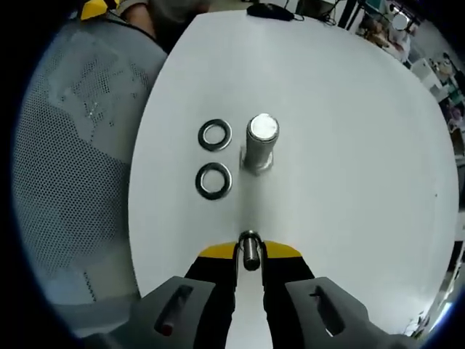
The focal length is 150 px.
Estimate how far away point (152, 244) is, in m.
0.14
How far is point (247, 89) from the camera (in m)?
0.17
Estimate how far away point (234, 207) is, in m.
0.14
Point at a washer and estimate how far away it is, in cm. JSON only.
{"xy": [212, 166], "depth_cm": 14.9}
